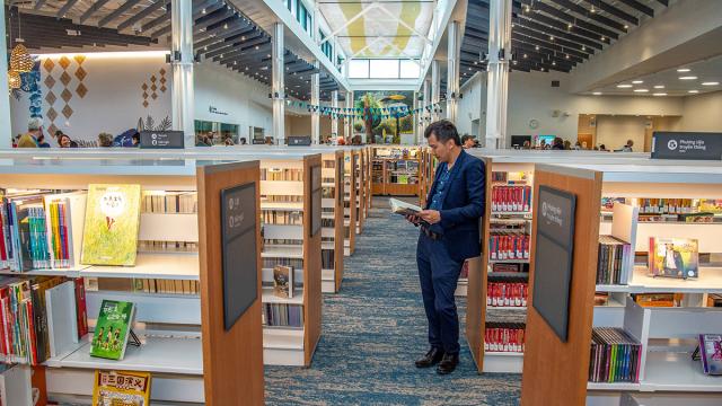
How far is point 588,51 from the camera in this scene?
1697 centimetres

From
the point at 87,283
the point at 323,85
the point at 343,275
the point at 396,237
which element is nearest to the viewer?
the point at 87,283

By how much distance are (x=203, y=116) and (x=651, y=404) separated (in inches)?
695

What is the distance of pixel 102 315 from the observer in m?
2.60

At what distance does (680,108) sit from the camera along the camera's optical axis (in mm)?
21188

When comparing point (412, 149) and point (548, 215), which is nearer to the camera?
point (548, 215)

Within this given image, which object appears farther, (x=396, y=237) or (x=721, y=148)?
(x=396, y=237)

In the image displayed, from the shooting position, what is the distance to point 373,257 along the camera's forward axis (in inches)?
317

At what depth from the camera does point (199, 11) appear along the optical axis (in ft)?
42.4

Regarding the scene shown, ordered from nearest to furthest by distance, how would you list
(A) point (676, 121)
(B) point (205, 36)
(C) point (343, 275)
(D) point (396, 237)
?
1. (C) point (343, 275)
2. (D) point (396, 237)
3. (B) point (205, 36)
4. (A) point (676, 121)

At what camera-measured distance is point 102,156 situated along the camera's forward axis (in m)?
3.45

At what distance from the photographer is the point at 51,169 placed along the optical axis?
2359 millimetres

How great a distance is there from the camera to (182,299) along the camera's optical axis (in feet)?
9.01

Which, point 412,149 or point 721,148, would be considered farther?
point 412,149

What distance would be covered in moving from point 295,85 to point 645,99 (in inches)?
751

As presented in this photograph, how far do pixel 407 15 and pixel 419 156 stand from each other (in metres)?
11.4

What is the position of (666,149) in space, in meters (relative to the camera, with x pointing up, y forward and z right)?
(0.36, 3.46, 2.04)

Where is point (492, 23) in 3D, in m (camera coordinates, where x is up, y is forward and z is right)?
(3.60, 10.38, 2.63)

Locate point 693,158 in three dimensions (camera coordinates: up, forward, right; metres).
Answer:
(0.30, 3.45, 2.21)

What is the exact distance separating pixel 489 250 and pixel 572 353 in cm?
168

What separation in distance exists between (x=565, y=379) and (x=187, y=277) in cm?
178

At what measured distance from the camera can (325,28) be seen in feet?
87.1

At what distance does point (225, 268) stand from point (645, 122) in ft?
81.4
